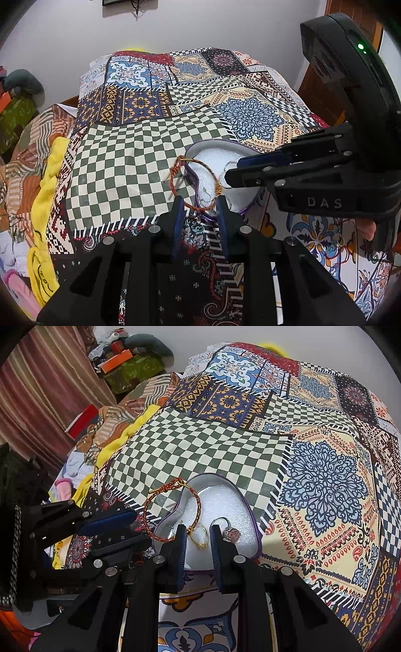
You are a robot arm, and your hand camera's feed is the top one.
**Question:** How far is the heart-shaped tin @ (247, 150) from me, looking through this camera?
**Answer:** It's 18.4 cm away.

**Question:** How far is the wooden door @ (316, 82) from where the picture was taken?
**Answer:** That's 135.2 cm.

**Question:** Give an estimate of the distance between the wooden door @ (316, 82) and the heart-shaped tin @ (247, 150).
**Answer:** I get 206.1 cm.

